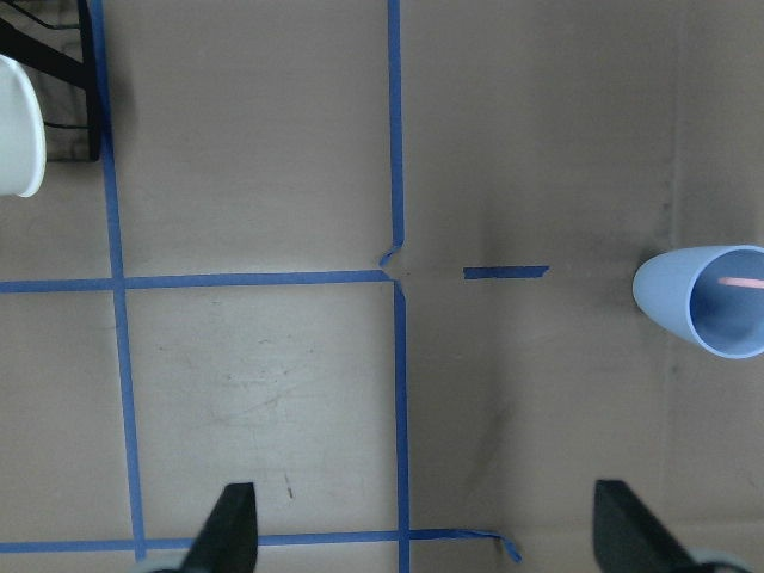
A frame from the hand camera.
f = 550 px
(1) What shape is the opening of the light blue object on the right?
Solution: The opening is round.
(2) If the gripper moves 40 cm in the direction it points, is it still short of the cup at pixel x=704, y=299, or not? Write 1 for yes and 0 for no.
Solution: 0
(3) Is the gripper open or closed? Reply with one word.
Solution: Open
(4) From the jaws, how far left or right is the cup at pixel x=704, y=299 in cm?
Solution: Right 25.7 cm.
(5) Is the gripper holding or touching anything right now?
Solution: No, the gripper isn't holding or touching anything.
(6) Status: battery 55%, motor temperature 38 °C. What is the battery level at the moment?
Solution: The battery level is 55%.
